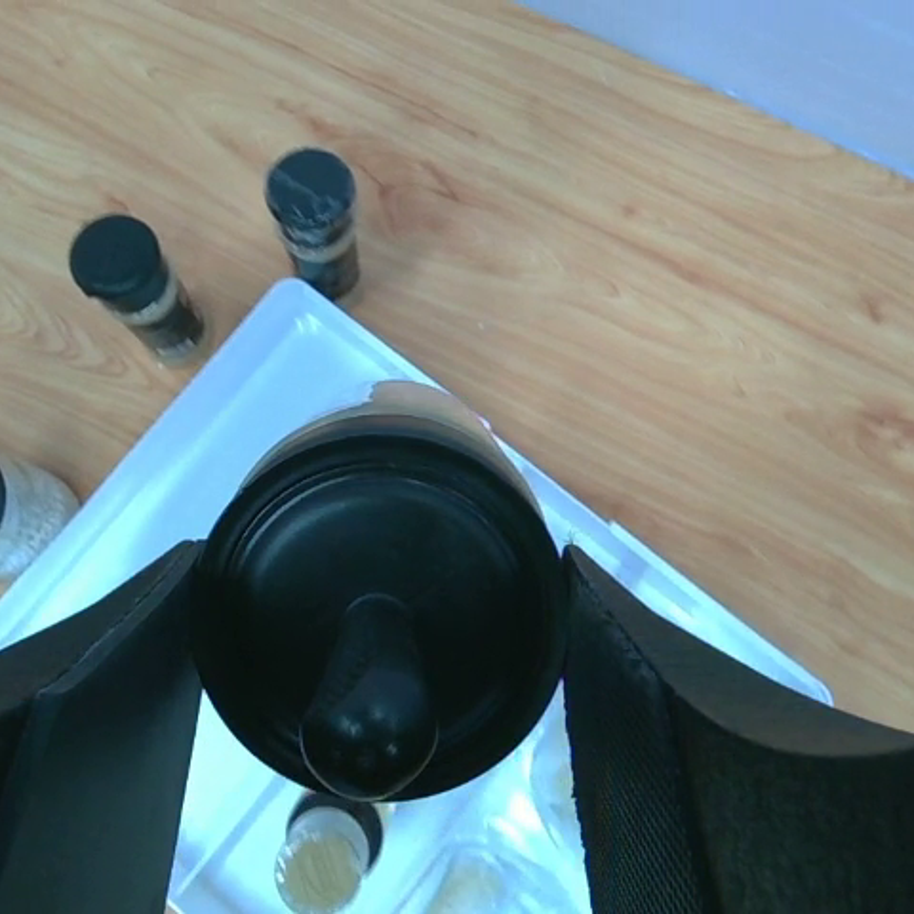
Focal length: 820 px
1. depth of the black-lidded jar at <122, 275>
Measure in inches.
14.3 in.
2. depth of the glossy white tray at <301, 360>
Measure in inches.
18.2 in.
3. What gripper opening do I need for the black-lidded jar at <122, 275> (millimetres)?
36 mm.
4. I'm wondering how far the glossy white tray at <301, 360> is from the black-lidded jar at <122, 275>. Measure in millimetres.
122 mm.
